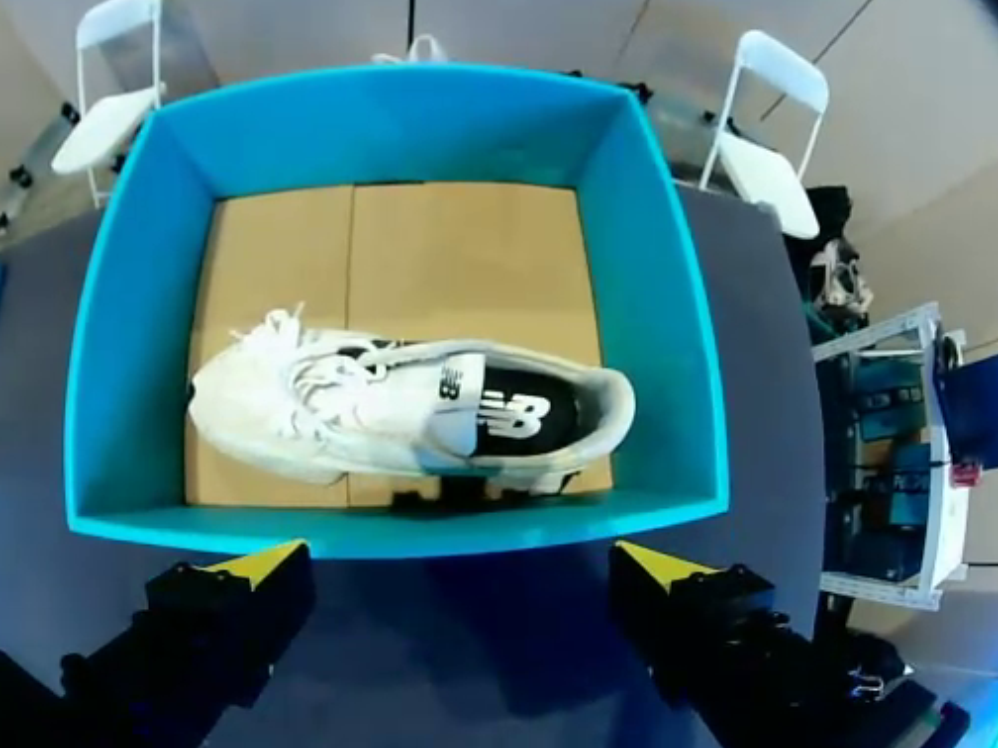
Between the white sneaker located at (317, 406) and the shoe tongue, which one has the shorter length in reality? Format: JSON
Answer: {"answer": "shoe tongue"}
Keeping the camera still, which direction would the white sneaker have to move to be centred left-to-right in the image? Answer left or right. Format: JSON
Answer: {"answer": "right"}
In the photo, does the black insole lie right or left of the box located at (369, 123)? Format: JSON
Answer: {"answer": "right"}
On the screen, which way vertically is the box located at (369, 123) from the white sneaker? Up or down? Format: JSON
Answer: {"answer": "up"}
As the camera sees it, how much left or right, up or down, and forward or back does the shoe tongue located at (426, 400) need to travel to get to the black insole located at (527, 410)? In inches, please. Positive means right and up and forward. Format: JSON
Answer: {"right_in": 2.4, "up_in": -0.3, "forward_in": 2.6}
